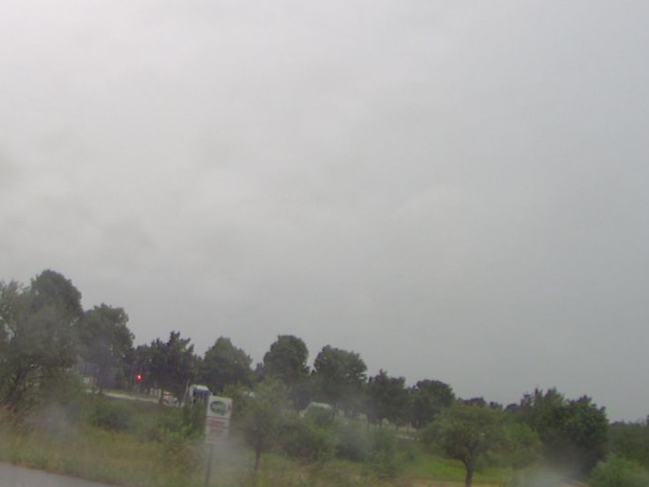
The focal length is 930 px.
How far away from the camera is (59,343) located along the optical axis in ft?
141

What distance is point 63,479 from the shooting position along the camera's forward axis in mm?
10510

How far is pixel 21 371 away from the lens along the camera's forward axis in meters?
43.3

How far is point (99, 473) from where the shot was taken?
11019 mm

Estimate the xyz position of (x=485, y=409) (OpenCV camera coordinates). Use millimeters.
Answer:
(12713, 13206, 79986)

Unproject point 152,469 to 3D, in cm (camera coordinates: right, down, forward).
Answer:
(-229, 291, 1223)

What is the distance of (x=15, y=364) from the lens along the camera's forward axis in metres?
42.4

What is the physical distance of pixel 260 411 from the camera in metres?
56.9

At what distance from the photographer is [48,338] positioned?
4335 cm

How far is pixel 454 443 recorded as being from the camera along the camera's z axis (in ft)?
264

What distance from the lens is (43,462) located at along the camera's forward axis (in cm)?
1108
